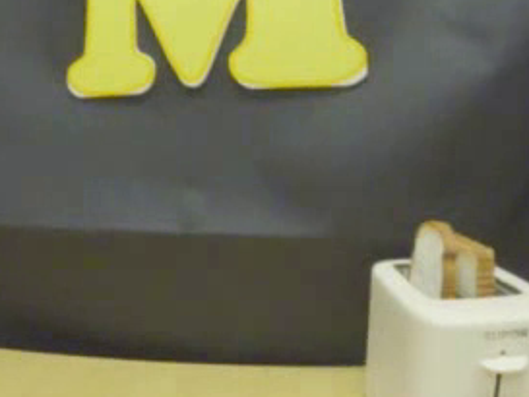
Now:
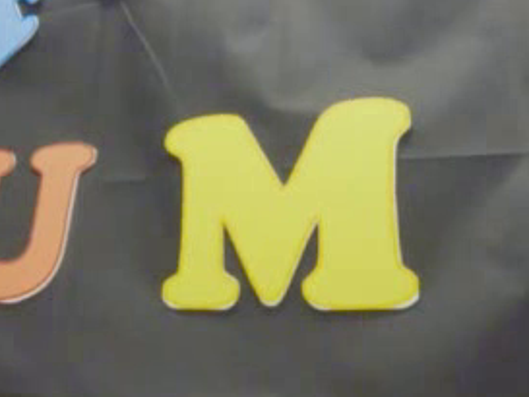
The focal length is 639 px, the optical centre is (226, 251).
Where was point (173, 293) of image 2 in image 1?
[79, 79]
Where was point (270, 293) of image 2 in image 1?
[191, 71]
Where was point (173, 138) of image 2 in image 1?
out of view
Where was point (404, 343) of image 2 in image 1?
[351, 129]
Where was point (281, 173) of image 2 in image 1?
out of view
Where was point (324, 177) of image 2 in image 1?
out of view
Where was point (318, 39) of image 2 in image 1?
out of view
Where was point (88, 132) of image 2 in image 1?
out of view
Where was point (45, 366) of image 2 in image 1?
out of view
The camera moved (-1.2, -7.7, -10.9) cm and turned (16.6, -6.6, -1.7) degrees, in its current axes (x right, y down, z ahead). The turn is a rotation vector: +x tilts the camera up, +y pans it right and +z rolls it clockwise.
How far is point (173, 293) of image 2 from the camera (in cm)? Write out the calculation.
Match in image 1: (79, 79)
Lens distortion: too large to triangulate
Depth ≈ 87.9 cm
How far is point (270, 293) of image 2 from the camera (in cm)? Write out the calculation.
Match in image 1: (191, 71)
Lens distortion: too large to triangulate
Depth ≈ 81.4 cm
